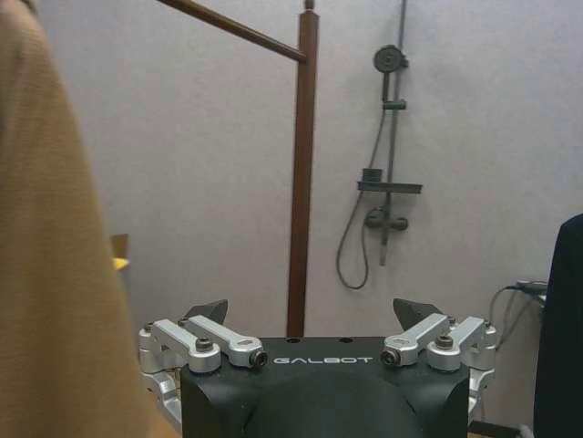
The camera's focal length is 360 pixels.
If you stretched a string from the rack post at (301,173) straight to point (508,136), how long would it be? In m, please. No need to be exact.
Answer:
1.1
In this picture, how far from the camera is point (209,118)? In m, please. No need to be exact.
Answer:
1.9
For the log: distance between point (555,119) and point (209,118)? In m, please. No need to be exact.
Answer:
1.6
What's the range from the camera to the rack post at (301,173)? In m, please. No need to be exact.
Answer:
0.9
In terms of distance to the camera, which is greater: point (251,267) or point (508,136)?
Answer:
point (251,267)
Distance of point (77,379) relative to point (110,151)? In m, please. No need to be exact.
Answer:
2.1
1.1 metres — is point (555,119) closer than that to the camera? Answer yes or no.
Answer:
No
